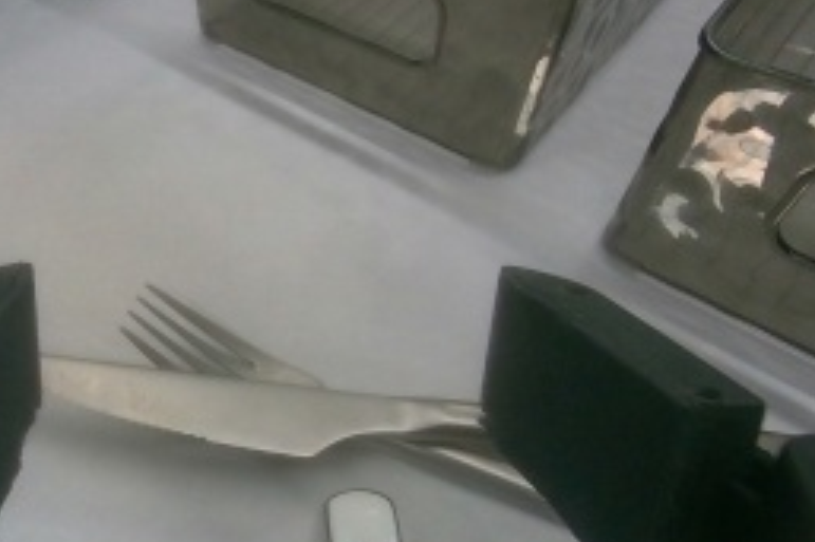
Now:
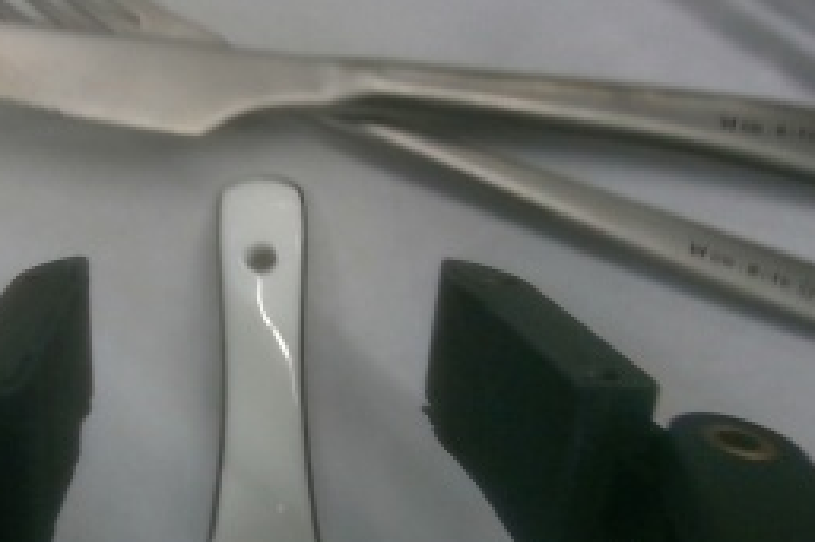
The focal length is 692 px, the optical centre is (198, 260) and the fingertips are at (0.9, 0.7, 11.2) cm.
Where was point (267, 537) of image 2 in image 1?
out of view
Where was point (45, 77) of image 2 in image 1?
[195, 413]
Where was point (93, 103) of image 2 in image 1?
[230, 432]
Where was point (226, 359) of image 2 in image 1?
out of view
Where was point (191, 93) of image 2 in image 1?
[303, 425]
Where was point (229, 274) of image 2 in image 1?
out of view
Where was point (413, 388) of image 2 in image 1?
out of view
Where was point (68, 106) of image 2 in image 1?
[211, 435]
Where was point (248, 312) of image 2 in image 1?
out of view
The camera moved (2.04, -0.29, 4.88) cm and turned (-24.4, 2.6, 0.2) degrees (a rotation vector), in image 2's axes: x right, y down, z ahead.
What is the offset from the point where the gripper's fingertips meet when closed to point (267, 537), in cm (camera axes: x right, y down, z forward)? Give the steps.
Match in image 1: out of view, so can't triangulate
Depth by eye ~ 12.2 cm
Right of the camera = (x - centre x) * depth / focal length = (267 - 198) * 12.2 / 692 = 1.2 cm
Down from the camera = (y - centre y) * depth / focal length = (537 - 260) * 12.2 / 692 = 4.9 cm
Offset = (right, down, depth) - fingertips = (1.2, 4.9, 12.2) - (0.9, 0.7, 11.2) = (0.3, 4.2, 1.0) cm
Would closing now pinch that exact spot? no
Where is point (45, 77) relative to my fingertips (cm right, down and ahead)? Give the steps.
Match in image 1: (195, 413)
Lens distortion: small
Without the rotation = (195, 413) rotated by (24.4, -2.6, -0.2) degrees = (163, 114)
Parallax in x = 163 - 45 = 118 px
Pixels from centre = 163 - 198 = -35 px
Depth = (focal length * move right - pixels from centre * move ahead) / parallax = (692 * 2.04 - (-35) * 4.88) / 118 = (1411.68 - (-170.8)) / 118 = 1582.48 / 118 = 13.4 cm
Right of the camera = (x - centre x) * depth / focal length = (45 - 198) * 13.4 / 692 = -3.0 cm
Down from the camera = (y - centre y) * depth / focal length = (77 - 260) * 13.4 / 692 = -3.5 cm
Offset = (right, down, depth) - fingertips = (-3.0, -3.5, 13.4) - (0.9, 0.7, 11.2) = (-3.9, -4.2, 2.2) cm
Would closing now pinch that exact spot? no
